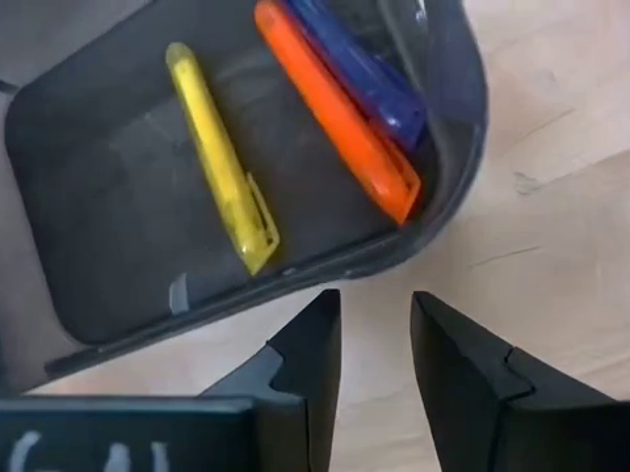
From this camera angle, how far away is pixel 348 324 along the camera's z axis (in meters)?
0.150

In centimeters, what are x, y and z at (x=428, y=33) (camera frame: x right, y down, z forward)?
(3.8, -6.7, 13.8)

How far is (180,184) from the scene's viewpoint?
17.2 cm

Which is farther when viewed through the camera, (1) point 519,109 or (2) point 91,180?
(2) point 91,180

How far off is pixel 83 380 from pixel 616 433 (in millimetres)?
204

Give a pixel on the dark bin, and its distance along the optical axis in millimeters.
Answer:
(458,118), 135 millimeters

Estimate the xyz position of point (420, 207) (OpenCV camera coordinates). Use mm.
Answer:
(35, -9, 138)

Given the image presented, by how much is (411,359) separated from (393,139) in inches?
2.90

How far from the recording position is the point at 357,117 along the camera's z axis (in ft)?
0.443

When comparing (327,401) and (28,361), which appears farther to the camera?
(28,361)

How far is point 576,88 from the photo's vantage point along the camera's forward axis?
0.126 meters

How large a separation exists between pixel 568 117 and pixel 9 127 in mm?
234

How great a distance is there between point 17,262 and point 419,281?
18.0 centimetres

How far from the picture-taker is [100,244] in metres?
0.187

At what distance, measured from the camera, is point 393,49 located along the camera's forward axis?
14.0 centimetres

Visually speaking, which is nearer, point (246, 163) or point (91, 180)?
point (246, 163)

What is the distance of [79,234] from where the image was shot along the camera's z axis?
191 mm

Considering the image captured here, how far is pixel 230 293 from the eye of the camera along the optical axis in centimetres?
16.4
